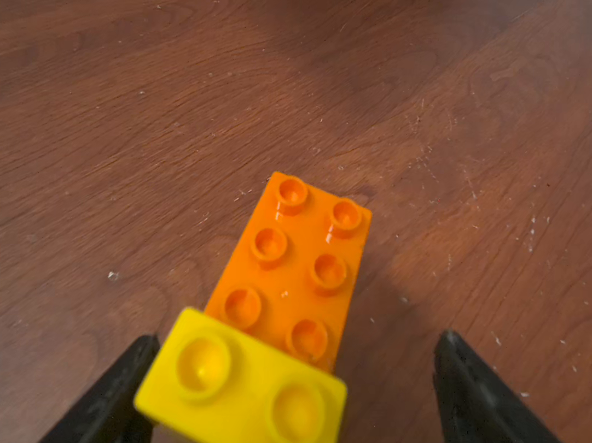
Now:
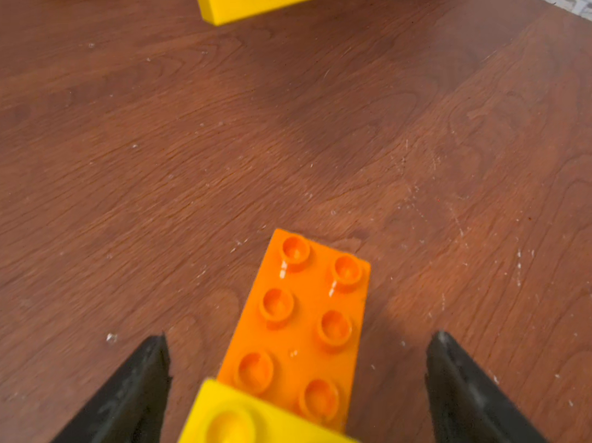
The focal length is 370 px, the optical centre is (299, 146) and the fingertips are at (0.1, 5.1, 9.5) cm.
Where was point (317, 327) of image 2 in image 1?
[310, 270]
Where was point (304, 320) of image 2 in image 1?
[297, 262]
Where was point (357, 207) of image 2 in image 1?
[366, 164]
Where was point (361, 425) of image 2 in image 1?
[355, 376]
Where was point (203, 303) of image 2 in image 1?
[204, 248]
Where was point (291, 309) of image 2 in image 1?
[284, 250]
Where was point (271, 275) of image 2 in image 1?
[266, 216]
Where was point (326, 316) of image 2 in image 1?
[321, 259]
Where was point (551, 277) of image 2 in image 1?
[565, 244]
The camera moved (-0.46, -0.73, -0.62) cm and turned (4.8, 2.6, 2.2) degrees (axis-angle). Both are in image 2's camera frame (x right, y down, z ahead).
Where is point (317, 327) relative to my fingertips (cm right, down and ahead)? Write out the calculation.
In image 1: (310, 270)
Lens distortion: small, but non-square pixels can throw off triangulation
Depth by eye ≈ 8.4 cm
Right of the camera ≈ 0.4 cm
Down from the camera ≈ 3.9 cm
Offset = (right, down, depth) − fingertips = (0.4, 3.9, 8.4) − (0.1, 5.1, 9.5) = (0.3, -1.2, -1.1) cm
Between the fingers? maybe
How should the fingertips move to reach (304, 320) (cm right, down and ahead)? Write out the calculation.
In image 1: (297, 262)
Lens distortion: small, but non-square pixels can throw off triangulation
Depth by eye ≈ 8.7 cm
Right of the camera ≈ 0.1 cm
Down from the camera ≈ 3.8 cm
Offset = (right, down, depth) − fingertips = (0.1, 3.8, 8.7) − (0.1, 5.1, 9.5) = (0.0, -1.3, -0.8) cm
Between the fingers? maybe
